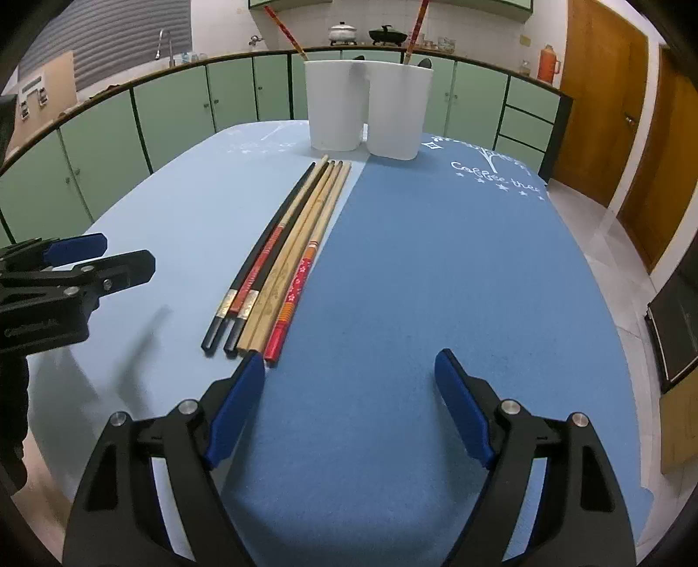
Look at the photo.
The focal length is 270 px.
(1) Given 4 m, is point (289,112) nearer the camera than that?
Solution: Yes
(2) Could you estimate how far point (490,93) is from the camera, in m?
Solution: 1.224 m
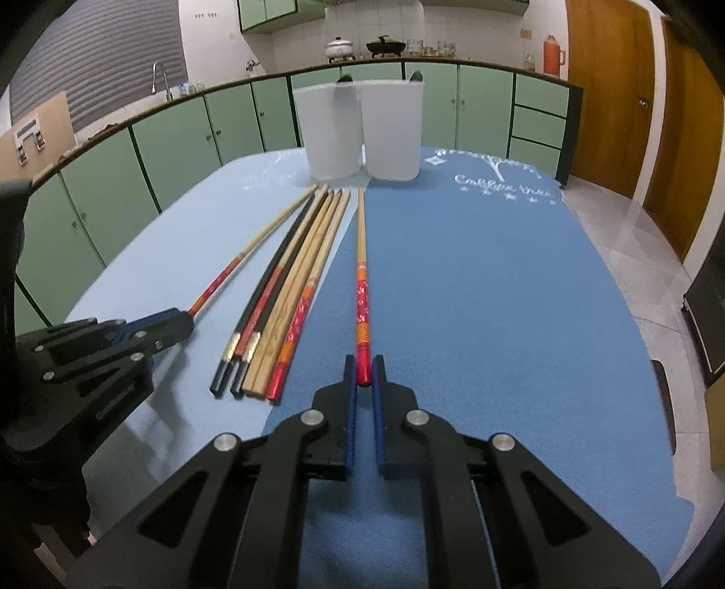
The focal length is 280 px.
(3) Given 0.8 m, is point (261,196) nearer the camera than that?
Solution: Yes
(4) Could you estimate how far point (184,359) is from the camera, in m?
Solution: 0.152 m
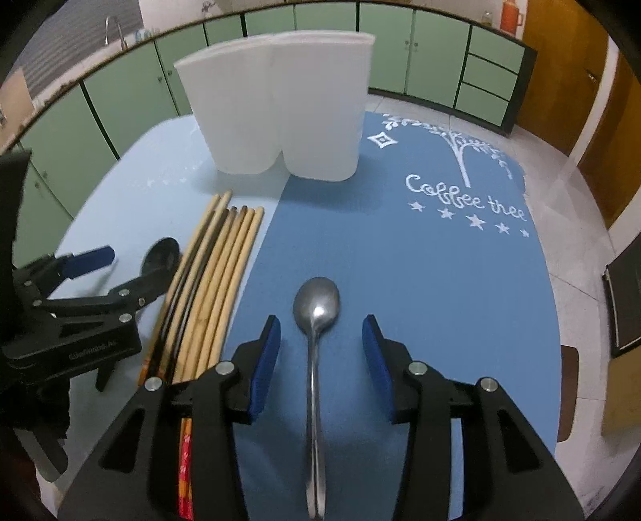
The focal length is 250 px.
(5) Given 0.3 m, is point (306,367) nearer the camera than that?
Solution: Yes
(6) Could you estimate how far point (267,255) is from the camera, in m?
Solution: 0.168 m
